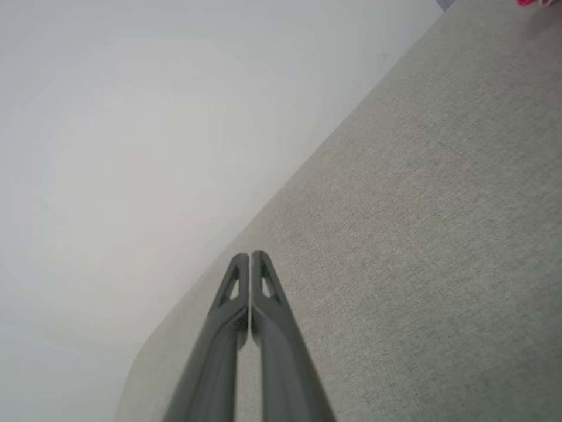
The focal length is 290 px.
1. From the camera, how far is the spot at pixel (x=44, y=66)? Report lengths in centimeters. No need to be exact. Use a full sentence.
Along the camera's viewing axis, the spot at pixel (x=44, y=66) is 39 cm out.
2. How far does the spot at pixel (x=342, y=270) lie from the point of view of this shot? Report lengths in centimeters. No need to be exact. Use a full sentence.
The range from the camera to the spot at pixel (x=342, y=270) is 24 cm.
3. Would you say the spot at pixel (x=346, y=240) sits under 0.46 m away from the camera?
yep
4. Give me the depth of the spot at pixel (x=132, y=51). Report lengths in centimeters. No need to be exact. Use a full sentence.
The camera sees the spot at pixel (x=132, y=51) at a depth of 42 cm.
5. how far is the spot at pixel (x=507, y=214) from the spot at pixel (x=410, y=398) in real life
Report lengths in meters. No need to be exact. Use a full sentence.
The segment joining the spot at pixel (x=410, y=398) and the spot at pixel (x=507, y=214) has a length of 0.11 m.
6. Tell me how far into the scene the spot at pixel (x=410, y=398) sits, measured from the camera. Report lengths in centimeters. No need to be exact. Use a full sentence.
The spot at pixel (x=410, y=398) lies at roughly 16 cm from the camera.
